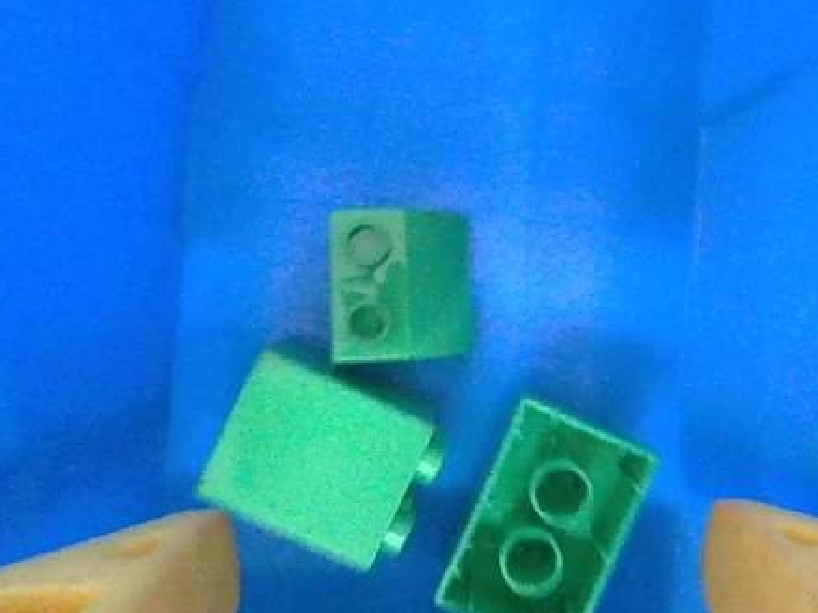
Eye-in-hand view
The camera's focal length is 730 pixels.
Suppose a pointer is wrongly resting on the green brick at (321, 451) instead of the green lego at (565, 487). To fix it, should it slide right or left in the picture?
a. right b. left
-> a.
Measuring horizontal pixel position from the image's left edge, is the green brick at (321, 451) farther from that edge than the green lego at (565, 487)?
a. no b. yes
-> a.
